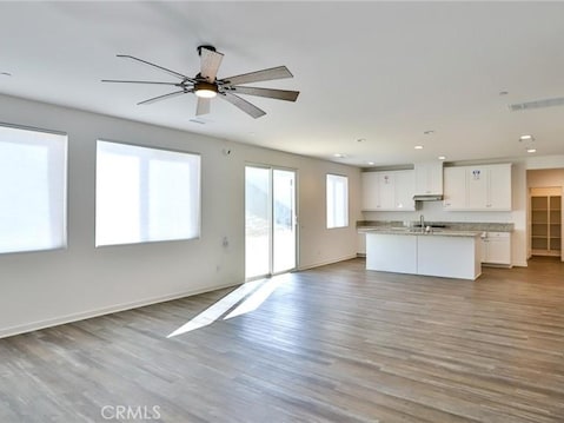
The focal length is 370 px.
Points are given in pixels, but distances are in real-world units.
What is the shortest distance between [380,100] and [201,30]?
7.46 feet

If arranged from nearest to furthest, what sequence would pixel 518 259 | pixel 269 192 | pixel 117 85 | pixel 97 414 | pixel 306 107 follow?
pixel 97 414, pixel 117 85, pixel 306 107, pixel 269 192, pixel 518 259

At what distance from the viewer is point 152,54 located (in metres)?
2.91

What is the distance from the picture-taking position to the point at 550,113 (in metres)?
4.64

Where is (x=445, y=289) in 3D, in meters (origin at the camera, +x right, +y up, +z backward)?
(2.72, -1.29, -6.21)

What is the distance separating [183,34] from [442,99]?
9.26ft

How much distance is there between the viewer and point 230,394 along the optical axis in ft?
9.01

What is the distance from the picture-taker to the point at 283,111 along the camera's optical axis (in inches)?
179

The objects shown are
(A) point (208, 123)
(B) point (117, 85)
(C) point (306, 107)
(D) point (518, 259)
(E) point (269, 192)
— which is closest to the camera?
(B) point (117, 85)

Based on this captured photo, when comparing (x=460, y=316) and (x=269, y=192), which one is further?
(x=269, y=192)

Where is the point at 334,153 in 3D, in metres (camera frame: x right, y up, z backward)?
(1.13, 1.23, -7.97)

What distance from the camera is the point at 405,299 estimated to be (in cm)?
552

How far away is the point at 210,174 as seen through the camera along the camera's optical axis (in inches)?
243

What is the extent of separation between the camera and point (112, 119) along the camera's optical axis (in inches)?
192

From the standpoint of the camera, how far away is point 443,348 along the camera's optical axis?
360 cm

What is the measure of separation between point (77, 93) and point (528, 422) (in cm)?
472

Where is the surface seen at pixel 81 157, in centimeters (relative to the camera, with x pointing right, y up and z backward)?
(-245, 66, -458)

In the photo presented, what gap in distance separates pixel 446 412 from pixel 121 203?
4.34 m

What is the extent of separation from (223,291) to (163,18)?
4.54 m

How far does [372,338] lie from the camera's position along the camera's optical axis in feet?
12.7

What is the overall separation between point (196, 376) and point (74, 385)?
2.98ft

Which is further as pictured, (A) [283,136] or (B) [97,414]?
(A) [283,136]

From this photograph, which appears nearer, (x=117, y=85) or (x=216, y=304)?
(x=117, y=85)
